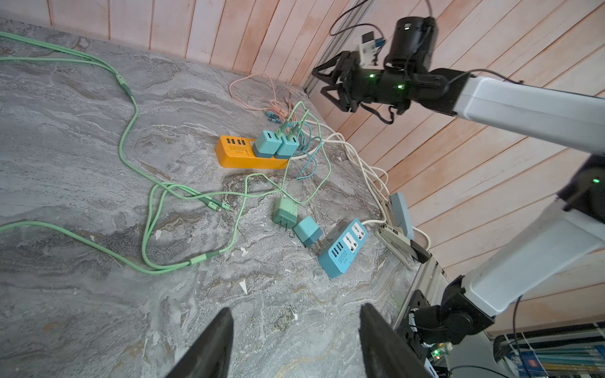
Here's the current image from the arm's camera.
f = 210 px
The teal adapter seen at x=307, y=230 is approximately 4.3 cm in width.
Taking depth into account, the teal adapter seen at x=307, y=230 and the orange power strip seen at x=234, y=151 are 19.0 cm apart.
